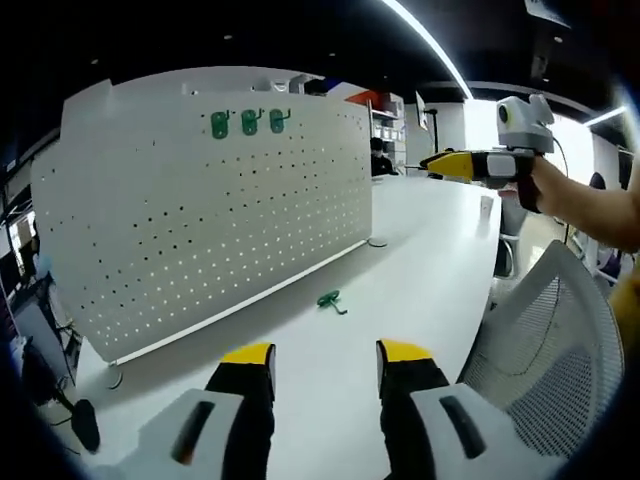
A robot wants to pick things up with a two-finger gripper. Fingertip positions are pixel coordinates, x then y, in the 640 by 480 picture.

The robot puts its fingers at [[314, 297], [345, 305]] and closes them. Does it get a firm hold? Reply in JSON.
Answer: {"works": true}

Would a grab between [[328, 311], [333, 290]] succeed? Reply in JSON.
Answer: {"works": true}

